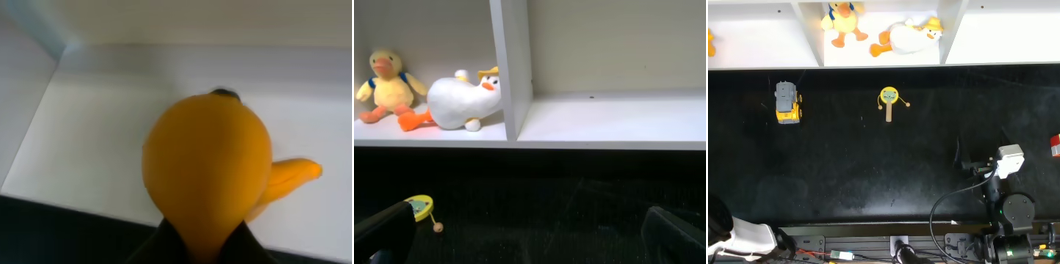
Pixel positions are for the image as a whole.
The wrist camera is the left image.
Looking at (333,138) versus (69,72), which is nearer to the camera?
(333,138)

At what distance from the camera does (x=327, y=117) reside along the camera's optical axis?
0.666 ft

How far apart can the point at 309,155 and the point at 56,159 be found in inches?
9.72

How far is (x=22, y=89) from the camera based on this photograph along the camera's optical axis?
271 mm

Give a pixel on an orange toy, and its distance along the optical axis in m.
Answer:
(210, 172), 0.074 m

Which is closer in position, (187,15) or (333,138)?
(333,138)

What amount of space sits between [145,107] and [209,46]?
0.099 meters

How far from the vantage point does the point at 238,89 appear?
0.771ft

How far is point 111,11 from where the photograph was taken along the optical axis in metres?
0.254

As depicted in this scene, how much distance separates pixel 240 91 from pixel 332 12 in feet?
0.328

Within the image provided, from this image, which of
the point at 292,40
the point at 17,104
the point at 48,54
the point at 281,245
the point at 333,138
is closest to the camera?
the point at 281,245

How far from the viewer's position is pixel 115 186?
0.747 feet

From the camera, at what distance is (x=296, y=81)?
0.223 meters

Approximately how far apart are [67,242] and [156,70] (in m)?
0.194

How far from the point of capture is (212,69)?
0.825 feet

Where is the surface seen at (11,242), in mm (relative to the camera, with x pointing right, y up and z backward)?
(-157, -106, -237)

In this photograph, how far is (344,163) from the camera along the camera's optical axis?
0.610 ft

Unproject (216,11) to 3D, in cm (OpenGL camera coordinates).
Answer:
(3.8, 11.2, -21.9)
